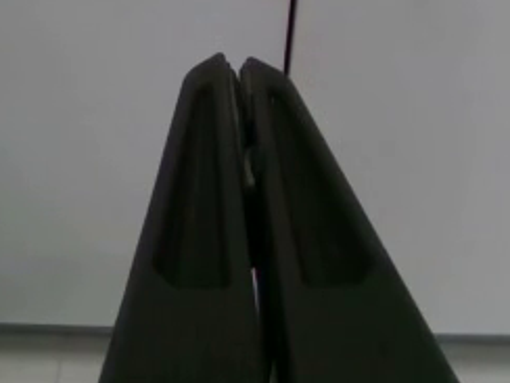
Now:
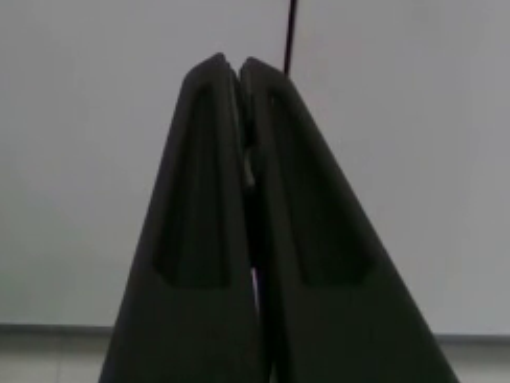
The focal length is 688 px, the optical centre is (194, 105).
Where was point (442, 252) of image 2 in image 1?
[442, 252]
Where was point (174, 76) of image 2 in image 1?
[174, 78]
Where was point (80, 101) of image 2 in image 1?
[79, 101]
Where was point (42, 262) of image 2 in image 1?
[41, 262]
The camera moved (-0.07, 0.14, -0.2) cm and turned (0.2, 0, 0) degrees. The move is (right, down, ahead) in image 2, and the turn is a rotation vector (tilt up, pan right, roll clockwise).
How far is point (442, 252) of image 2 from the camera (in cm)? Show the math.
In image 1: (442, 252)
Lens distortion: small
Without the rotation = (442, 252) rotated by (-0.2, 0, 0) degrees = (442, 255)
Shift in y = 255 - 252 = 3 px, too small to triangulate
Depth by eye: about 53.3 cm
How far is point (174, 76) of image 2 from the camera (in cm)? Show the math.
In image 1: (174, 78)
Lens distortion: small
Without the rotation = (174, 78) rotated by (-0.2, 0, 0) degrees = (174, 80)
Shift in y = 80 - 76 = 4 px, too small to triangulate
Depth by eye: about 42.3 cm
